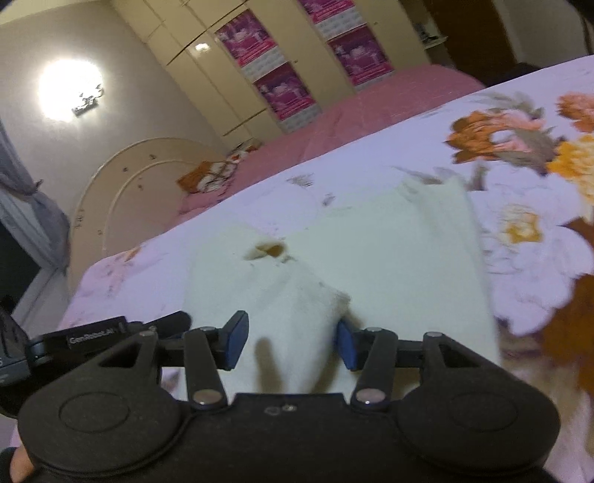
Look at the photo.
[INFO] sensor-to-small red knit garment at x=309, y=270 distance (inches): no small red knit garment visible
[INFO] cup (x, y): not in this picture
[INFO] depth separation the point at x=482, y=231 to the point at x=300, y=64 (inches): 70.3
[INFO] headboard pixel: x=141, y=185
